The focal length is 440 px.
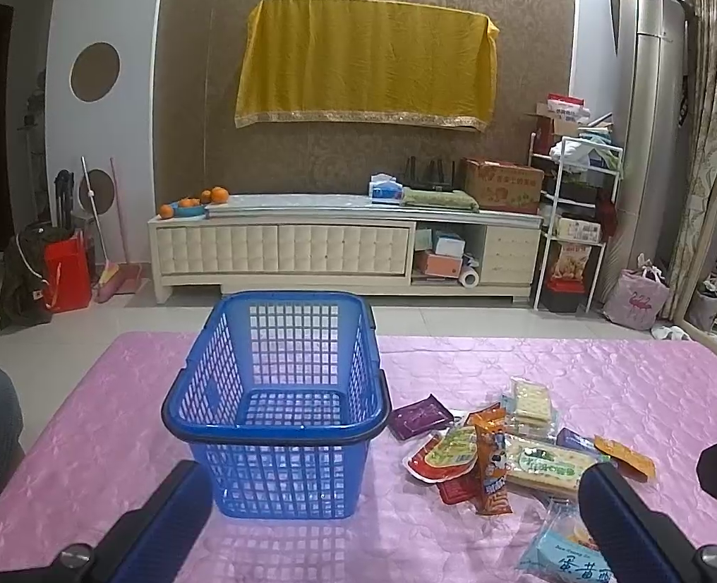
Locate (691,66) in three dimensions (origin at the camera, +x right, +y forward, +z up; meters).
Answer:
(1.570, 1.428, 1.165)

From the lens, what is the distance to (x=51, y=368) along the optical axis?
4.138 feet

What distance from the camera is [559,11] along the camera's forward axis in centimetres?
164.3

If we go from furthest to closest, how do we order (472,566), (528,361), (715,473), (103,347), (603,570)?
1. (103,347)
2. (528,361)
3. (472,566)
4. (603,570)
5. (715,473)

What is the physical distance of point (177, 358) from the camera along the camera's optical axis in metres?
0.59

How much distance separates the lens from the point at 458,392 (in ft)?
1.78

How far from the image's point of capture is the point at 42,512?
0.997ft

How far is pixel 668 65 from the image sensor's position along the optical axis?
1397 mm

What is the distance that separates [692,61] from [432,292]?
178.6 centimetres

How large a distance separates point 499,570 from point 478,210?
1.59 metres

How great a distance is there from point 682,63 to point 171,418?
2.30m

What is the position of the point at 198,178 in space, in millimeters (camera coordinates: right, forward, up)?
(-764, 1927, 546)

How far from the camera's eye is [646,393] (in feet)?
1.75

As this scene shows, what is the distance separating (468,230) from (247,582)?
171.8cm

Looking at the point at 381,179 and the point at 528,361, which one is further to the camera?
the point at 381,179

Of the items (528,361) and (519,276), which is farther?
(519,276)

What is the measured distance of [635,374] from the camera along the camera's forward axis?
58.2 centimetres

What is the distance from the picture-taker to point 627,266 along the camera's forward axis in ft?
5.64

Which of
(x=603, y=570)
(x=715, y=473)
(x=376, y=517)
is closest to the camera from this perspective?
(x=715, y=473)

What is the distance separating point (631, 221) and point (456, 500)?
1.80 meters

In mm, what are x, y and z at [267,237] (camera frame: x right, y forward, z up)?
(-364, 1697, 218)

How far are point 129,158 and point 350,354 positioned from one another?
6.030 feet

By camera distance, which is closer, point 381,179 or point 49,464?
point 49,464
